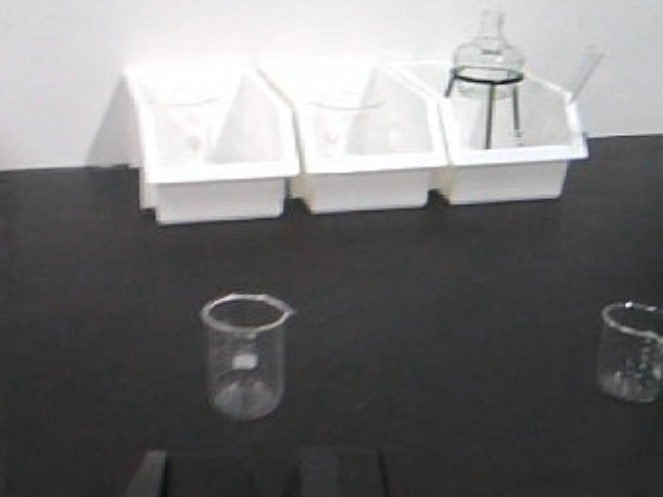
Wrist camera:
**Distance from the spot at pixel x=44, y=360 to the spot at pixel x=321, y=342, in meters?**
around 0.216m

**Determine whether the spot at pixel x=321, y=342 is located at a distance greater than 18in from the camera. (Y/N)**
Y

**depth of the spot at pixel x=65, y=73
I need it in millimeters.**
around 1112mm

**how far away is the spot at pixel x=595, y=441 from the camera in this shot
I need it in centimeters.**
around 66.7cm

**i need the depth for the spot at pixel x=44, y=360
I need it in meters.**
around 0.730m

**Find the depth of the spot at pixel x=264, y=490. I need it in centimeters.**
around 58.3cm

